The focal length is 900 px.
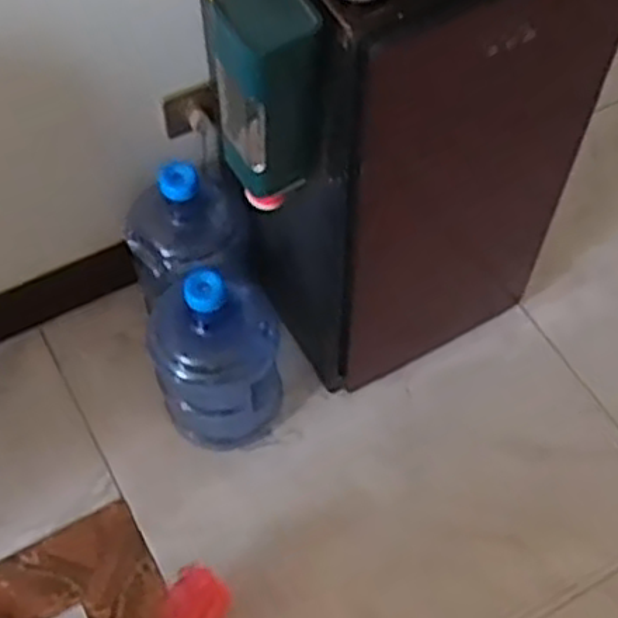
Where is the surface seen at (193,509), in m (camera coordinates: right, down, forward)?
(-0.189, 0.326, 1.452)

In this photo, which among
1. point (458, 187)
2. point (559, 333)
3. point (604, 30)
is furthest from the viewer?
point (559, 333)

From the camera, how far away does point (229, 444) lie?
4.951ft

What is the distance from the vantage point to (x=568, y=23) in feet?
3.56

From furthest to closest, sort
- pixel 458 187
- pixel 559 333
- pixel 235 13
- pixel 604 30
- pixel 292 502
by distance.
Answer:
pixel 559 333 → pixel 292 502 → pixel 458 187 → pixel 604 30 → pixel 235 13

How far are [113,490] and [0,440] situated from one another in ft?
0.73

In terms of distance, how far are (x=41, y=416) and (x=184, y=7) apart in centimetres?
72.0

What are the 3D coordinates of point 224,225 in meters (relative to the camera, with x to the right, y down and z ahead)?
(-0.135, -0.132, 1.433)

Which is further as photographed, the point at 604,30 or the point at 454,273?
the point at 454,273

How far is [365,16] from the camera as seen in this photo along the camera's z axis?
2.947ft

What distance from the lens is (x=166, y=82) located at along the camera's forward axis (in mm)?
1394

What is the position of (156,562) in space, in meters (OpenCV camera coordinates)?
(-0.242, 0.402, 1.411)

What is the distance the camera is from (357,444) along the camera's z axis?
1.51 metres

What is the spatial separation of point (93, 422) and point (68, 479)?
0.345 ft

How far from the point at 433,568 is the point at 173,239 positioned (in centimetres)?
66.4

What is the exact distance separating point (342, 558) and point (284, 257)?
49.0 centimetres

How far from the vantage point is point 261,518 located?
1.45m

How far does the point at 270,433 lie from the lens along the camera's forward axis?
1532 mm

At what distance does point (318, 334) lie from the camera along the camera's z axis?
4.977 ft

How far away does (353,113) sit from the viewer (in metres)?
1.01

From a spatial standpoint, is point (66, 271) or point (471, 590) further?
point (66, 271)

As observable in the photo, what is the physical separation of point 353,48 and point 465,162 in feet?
1.37

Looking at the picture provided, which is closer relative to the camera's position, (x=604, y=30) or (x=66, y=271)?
(x=604, y=30)
